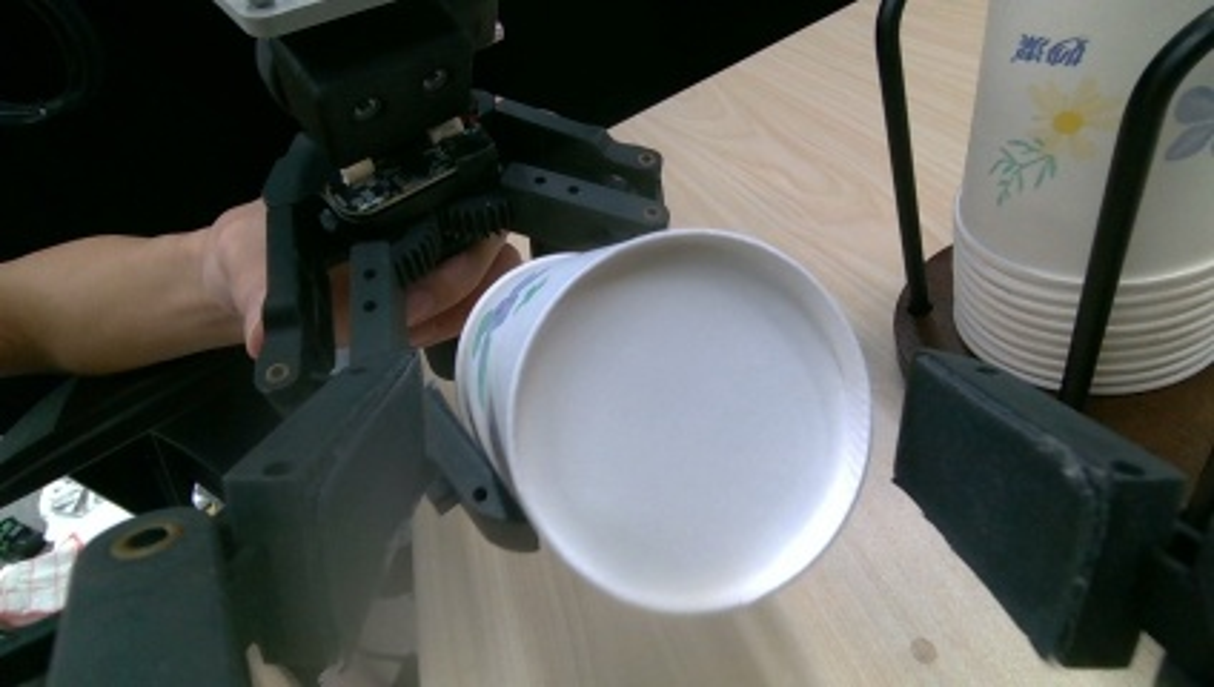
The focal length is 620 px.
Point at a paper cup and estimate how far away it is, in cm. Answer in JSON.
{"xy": [662, 379], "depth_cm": 8.6}
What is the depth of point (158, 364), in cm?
35.8
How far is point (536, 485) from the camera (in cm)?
8.1
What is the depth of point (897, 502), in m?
0.20
